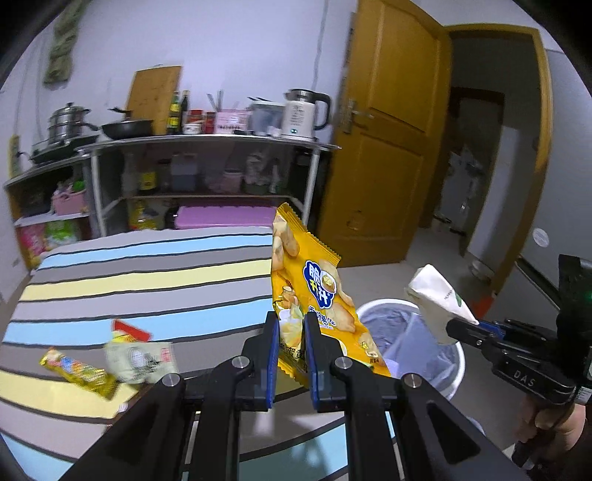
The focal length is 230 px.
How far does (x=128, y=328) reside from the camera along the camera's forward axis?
20.9 cm

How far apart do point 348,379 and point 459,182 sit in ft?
12.243

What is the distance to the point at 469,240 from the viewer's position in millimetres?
2016

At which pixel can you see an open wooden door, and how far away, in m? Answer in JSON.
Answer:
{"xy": [389, 140], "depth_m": 1.057}

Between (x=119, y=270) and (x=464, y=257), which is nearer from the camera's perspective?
(x=119, y=270)

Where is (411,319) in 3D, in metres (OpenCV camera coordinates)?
(0.258, 0.134, 0.437)

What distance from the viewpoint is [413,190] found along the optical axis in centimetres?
131.2

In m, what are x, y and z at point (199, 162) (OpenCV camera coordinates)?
(-0.499, -0.508, 1.055)

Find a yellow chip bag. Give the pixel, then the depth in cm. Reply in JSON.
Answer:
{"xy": [314, 292], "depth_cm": 15.5}

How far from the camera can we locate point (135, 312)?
257 mm

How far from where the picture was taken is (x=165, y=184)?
3.503ft

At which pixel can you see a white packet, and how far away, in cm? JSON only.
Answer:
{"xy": [140, 361], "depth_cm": 18.5}

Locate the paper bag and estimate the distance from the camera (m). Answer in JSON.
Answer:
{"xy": [437, 300], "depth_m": 0.171}

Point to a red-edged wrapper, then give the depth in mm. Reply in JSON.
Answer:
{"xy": [129, 332], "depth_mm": 203}

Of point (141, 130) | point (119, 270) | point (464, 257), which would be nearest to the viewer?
point (119, 270)

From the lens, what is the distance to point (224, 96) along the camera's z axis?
1.004 metres

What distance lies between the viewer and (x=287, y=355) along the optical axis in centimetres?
11.0

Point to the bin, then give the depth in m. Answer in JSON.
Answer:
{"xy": [454, 370], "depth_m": 0.300}

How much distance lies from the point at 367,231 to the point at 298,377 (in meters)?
1.345

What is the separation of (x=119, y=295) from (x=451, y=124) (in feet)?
11.170

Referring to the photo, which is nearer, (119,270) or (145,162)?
(119,270)

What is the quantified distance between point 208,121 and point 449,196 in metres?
3.173

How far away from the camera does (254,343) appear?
3.52 inches
